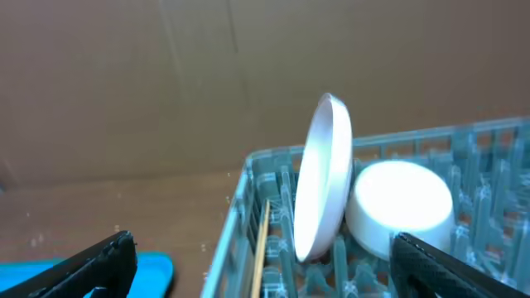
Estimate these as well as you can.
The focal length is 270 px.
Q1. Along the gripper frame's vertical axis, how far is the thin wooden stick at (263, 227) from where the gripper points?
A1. down by 19.9 cm

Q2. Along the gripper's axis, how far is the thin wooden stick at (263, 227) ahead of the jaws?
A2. 24.0 cm

